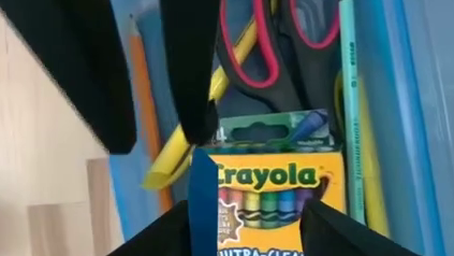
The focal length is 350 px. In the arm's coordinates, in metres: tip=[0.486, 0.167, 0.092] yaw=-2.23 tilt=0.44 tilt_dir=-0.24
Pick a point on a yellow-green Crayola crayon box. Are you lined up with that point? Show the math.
Yellow-green Crayola crayon box: at (268, 250)
Spot straight below the gripper: (260, 198)
Error right in the image: about 0.004 m
Error up in the image: about -0.025 m
Image right, in the arm's axes = (cos(yaw), sin(yaw)) = (cos(-2.23), sin(-2.23)) = (-0.612, -0.790)
Image up, in the arm's axes = (-sin(yaw), cos(yaw)) = (0.790, -0.612)
Move = error right * image right + error up * image up = 0.004 * (-0.612, -0.790) + (-0.025) * (0.790, -0.612) = (-0.022, 0.012) m
Goal = tip + move = (0.486, 0.167) + (-0.022, 0.012) = (0.464, 0.179) m
Length of the move = sqrt((-0.022)^2 + 0.012^2) = 0.025 m
Lined up (within 0.02 m)? 0.025 >= 0.02, so no
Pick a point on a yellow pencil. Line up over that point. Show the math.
Yellow pencil: at (172, 159)
Spot straight below the gripper: (260, 198)
Error right in the image: about -0.049 m
Error up in the image: about 0.018 m
Image right, in the arm's axes = (cos(yaw), sin(yaw)) = (cos(-2.23), sin(-2.23)) = (-0.612, -0.790)
Image up, in the arm's axes = (-sin(yaw), cos(yaw)) = (0.790, -0.612)
Move = error right * image right + error up * image up = -0.049 * (-0.612, -0.790) + 0.018 * (0.790, -0.612) = (0.044, 0.028) m
Goal = tip + move = (0.486, 0.167) + (0.044, 0.028) = (0.530, 0.195) m
Length of the move = sqrt(0.044^2 + 0.028^2) = 0.052 m
Lined up before moving (within 0.02 m)? 0.052 >= 0.02, so no
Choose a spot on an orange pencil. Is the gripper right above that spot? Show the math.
Orange pencil: at (146, 99)
Spot straight below the gripper: (260, 198)
Error right in the image: about -0.067 m
Error up in the image: about 0.053 m
Image right, in the arm's axes = (cos(yaw), sin(yaw)) = (cos(-2.23), sin(-2.23)) = (-0.612, -0.790)
Image up, in the arm's axes = (-sin(yaw), cos(yaw)) = (0.790, -0.612)
Move = error right * image right + error up * image up = -0.067 * (-0.612, -0.790) + 0.053 * (0.790, -0.612) = (0.083, 0.020) m
Goal = tip + move = (0.486, 0.167) + (0.083, 0.020) = (0.569, 0.187) m
Length of the move = sqrt(0.083^2 + 0.020^2) = 0.085 m
Lined up (within 0.02 m)? 0.085 >= 0.02, so no
